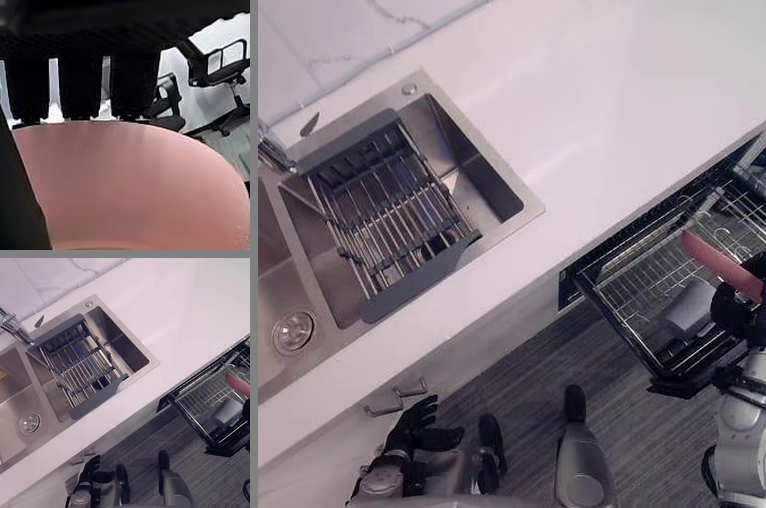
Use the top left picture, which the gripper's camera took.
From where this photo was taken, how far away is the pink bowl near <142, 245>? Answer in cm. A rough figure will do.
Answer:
10
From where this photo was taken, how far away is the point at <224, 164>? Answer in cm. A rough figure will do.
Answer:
12
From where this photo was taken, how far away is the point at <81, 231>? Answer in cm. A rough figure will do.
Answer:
10
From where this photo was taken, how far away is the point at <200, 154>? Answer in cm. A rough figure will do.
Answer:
12
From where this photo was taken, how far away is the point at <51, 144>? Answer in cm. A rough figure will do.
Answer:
10
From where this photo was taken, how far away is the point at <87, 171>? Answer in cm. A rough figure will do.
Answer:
10
